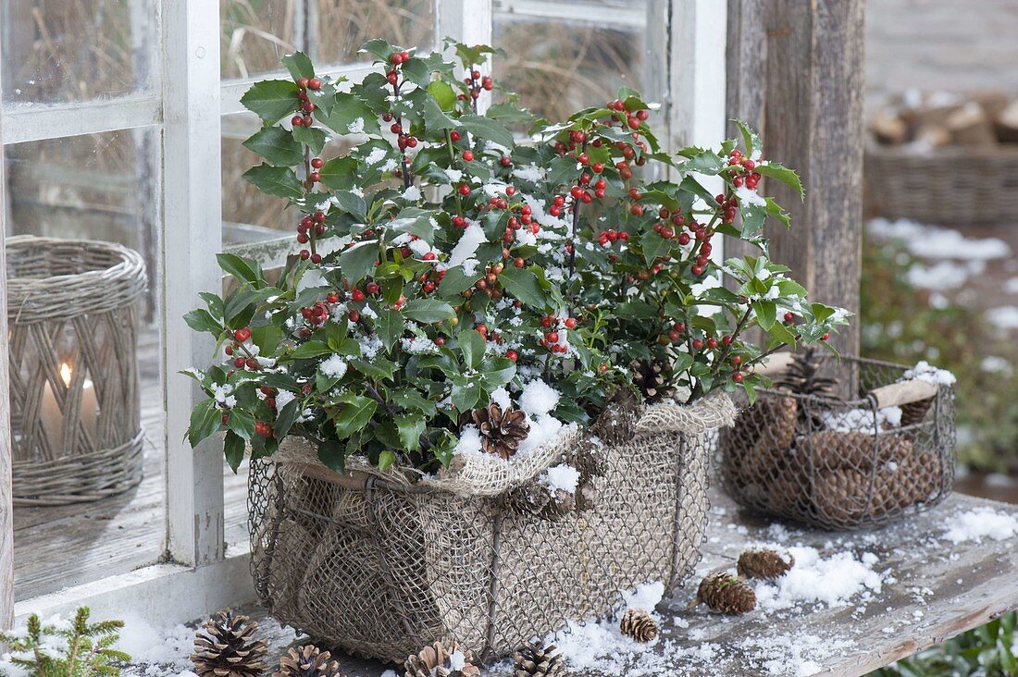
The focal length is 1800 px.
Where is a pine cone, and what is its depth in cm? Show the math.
Location: (853, 449)
Opposite edges: (797, 447), (912, 449)
Span in the image = √((912 − 797)² + (449 − 447)²) = 115 px
Physical span ≈ 10.7 cm
Depth = focal length × physical span ÷ span in the image = 1800 × 10.7 ÷ 115 = 167.5 cm
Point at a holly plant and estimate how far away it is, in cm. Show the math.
Location: (480, 264)
Opposite edges: (205, 294), (786, 223)
Span in the image = √((786 − 205)² + (294 − 223)²) = 585 px
Physical span ≈ 46.0 cm
Depth = focal length × physical span ÷ span in the image = 1800 × 46.0 ÷ 585 = 141.5 cm
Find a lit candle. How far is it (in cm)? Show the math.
Location: (58, 416)
Opposite edges: (54, 457), (72, 370)
Span in the image = √((72 − 54)² + (457 − 370)²) = 89 px
Physical span ≈ 8.3 cm
Depth = focal length × physical span ÷ span in the image = 1800 × 8.3 ÷ 89 = 167.9 cm
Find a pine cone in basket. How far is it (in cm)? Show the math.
Location: (876, 487)
Opposite edges: (814, 502), (942, 473)
Span in the image = √((942 − 814)² + (502 − 473)²) = 131 px
Physical span ≈ 12.2 cm
Depth = focal length × physical span ÷ span in the image = 1800 × 12.2 ÷ 131 = 167.6 cm
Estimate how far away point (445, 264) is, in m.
1.382
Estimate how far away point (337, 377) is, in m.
1.343
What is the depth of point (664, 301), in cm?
151.1
